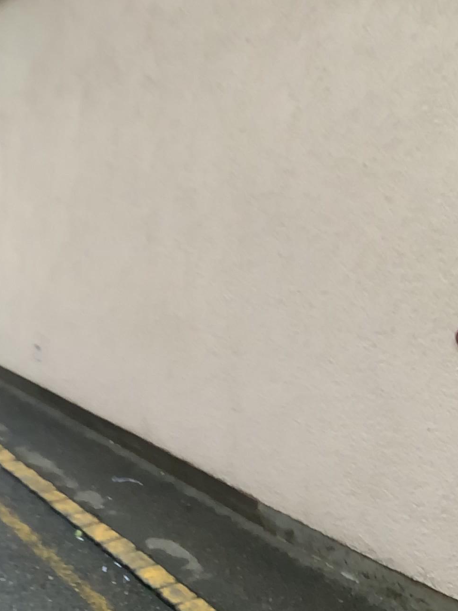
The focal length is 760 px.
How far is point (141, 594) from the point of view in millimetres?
3064

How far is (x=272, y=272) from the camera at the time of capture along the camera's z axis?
12.0 ft

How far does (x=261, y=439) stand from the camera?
148 inches

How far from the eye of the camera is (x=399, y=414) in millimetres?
3050

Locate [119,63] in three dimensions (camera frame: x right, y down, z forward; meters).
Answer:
(-0.69, -1.53, 4.73)

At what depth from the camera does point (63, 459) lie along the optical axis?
460 centimetres

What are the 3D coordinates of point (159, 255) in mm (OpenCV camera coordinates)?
(-409, -295, 4409)

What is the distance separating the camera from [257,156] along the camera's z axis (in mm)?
3734

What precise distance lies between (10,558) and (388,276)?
2013 mm

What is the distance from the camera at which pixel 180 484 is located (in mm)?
4258

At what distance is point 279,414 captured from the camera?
363 cm

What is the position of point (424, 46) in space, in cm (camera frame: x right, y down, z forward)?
(76, -100, 293)

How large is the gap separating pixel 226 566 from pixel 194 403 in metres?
1.08

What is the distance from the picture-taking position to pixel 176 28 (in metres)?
4.27

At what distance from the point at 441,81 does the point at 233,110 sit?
1.29m

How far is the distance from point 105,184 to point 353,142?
2.08 m

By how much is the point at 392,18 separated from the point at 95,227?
252cm

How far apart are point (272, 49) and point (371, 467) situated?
6.55 ft
